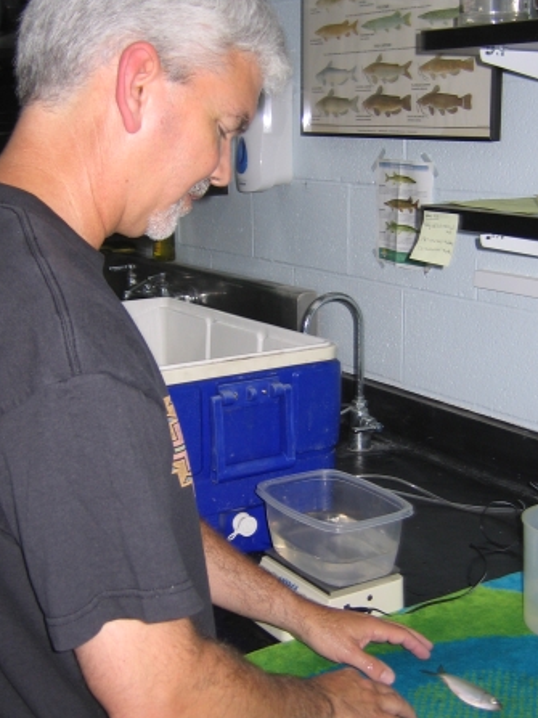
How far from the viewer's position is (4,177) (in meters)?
0.81

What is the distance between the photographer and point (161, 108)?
0.83 metres

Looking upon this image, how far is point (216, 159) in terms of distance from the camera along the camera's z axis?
905 mm

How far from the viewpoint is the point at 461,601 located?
1.27 meters

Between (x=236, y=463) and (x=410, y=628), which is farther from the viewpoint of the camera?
(x=236, y=463)

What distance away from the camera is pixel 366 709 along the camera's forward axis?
964 millimetres

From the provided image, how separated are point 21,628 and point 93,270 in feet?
1.04

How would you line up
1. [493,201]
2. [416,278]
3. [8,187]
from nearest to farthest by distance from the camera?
[8,187] < [493,201] < [416,278]

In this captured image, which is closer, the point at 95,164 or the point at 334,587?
the point at 95,164

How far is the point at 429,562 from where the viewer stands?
1435 millimetres

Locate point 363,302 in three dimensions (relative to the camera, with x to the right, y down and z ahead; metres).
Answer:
(0.21, -0.12, 1.99)

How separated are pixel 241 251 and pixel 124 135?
1586 millimetres

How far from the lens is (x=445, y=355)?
70.7 inches

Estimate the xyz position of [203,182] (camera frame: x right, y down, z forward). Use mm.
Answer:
(-68, -183, 944)

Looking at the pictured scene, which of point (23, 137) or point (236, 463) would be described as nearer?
point (23, 137)

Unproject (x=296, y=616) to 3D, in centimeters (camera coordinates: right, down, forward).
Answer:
(3, 32, 114)

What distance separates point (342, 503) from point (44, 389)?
3.14 ft

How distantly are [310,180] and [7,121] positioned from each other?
1.25m

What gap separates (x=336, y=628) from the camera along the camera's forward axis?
3.70 feet

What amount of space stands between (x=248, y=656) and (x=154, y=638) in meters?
0.48

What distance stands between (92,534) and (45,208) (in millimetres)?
288

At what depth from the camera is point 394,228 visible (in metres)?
1.86

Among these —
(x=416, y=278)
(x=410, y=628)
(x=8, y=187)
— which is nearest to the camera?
(x=8, y=187)
